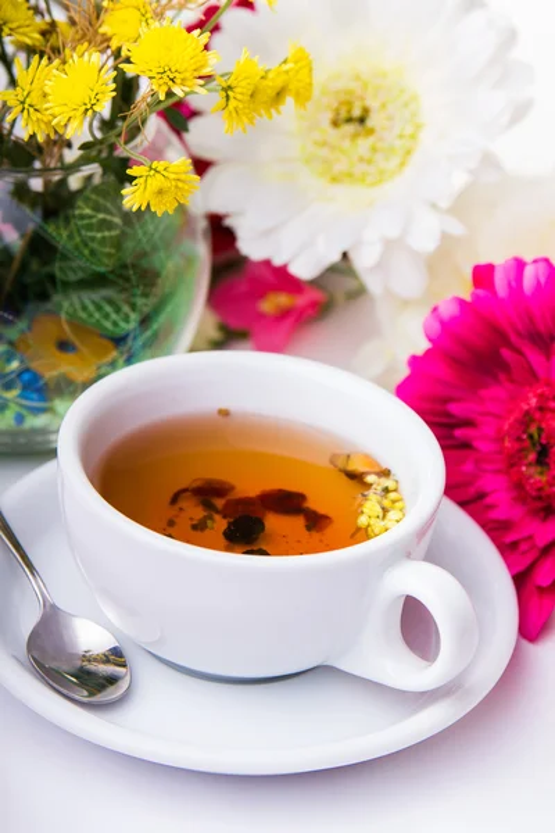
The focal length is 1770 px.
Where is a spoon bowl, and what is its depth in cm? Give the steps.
Pixel: (78, 657)
Edge pixels: (35, 625), (124, 693)
Apparent span = √((124 − 35)² + (693 − 625)²) = 112 px
True span ≈ 2.8 cm
Distance from the camera = focal length × true span / apparent span = 1770 × 2.8 / 112 = 44.2 cm
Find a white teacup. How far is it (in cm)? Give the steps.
Pixel: (250, 586)
Edge pixels: (63, 428), (475, 640)
Apparent span = √((475 − 63)² + (640 − 428)²) = 463 px
True span ≈ 11.1 cm
Distance from the camera = focal length × true span / apparent span = 1770 × 11.1 / 463 = 42.4 cm
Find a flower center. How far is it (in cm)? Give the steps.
Pixel: (361, 127)
Edge pixels: (308, 167), (412, 89)
Apparent span = √((412 − 308)² + (167 − 89)²) = 130 px
True span ≈ 4.1 cm
Distance from the camera = focal length × true span / apparent span = 1770 × 4.1 / 130 = 55.8 cm
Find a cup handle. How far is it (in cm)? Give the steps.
Pixel: (390, 642)
Edge pixels: (371, 679), (458, 582)
Apparent span = √((458 − 371)² + (679 − 582)²) = 130 px
True span ≈ 3.1 cm
Distance from the camera = focal length × true span / apparent span = 1770 × 3.1 / 130 = 42.2 cm
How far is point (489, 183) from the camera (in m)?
0.554
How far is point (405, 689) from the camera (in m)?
0.427
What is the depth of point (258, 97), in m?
0.461
